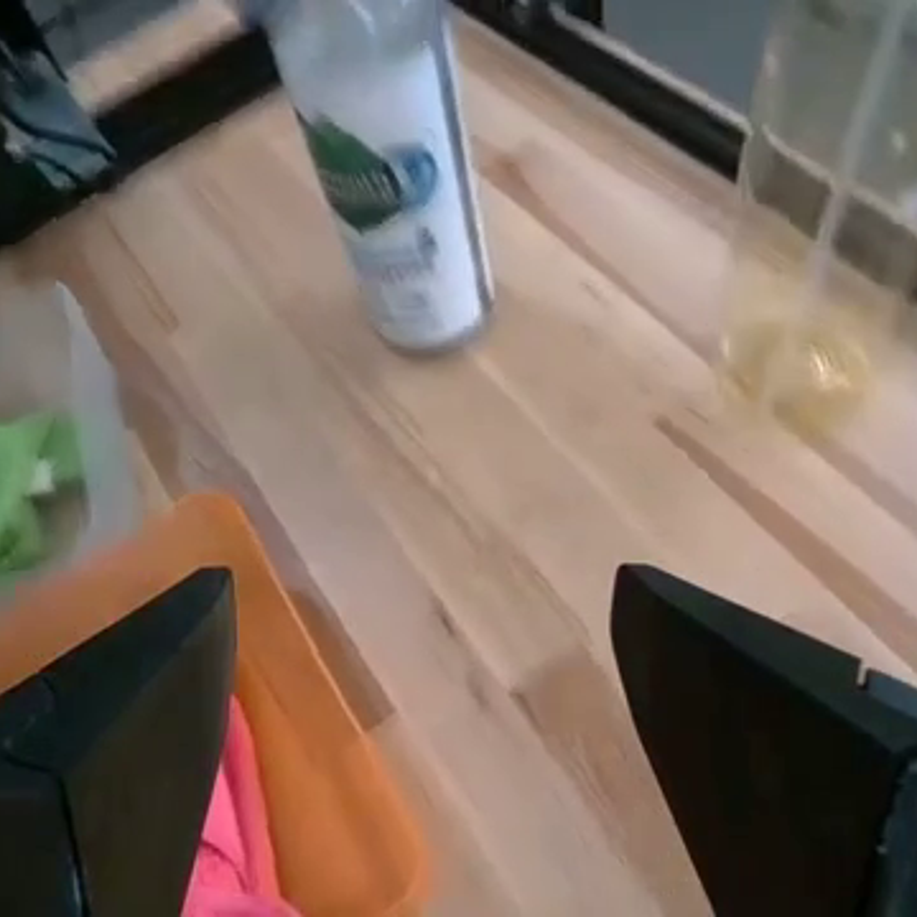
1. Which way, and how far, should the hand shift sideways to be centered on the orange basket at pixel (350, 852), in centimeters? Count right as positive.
-1.4
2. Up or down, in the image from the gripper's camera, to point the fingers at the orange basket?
down
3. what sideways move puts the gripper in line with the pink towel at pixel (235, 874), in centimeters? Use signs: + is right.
-5.7
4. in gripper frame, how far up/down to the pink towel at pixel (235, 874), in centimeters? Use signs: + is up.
-19.9
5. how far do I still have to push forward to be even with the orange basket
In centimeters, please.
16.3
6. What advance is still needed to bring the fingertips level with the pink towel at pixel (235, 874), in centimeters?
14.1
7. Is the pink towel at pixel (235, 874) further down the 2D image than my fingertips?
yes
